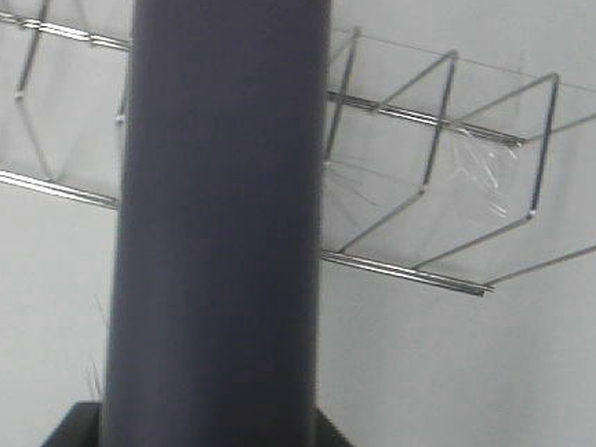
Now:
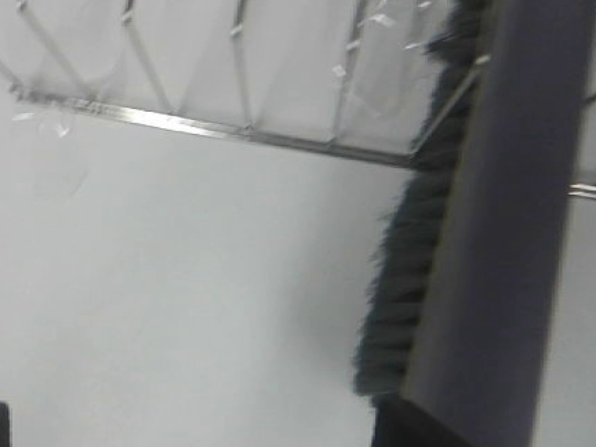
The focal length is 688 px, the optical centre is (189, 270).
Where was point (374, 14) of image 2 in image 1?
hidden
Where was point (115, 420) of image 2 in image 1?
out of view
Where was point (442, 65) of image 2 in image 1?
hidden
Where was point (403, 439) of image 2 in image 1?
on the gripper
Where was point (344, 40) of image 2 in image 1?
hidden
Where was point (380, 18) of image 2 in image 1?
hidden
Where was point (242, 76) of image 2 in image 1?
[118, 152]
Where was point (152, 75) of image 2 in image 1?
[34, 142]
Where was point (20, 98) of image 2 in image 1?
out of view
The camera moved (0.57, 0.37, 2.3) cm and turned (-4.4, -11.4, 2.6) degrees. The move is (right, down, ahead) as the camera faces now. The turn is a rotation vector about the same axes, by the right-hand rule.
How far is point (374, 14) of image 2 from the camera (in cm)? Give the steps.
Match in image 1: hidden, so can't triangulate
Depth by eye ≈ 32.6 cm
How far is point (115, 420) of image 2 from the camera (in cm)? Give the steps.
Match in image 1: out of view, so can't triangulate
Depth by eye ≈ 33.1 cm
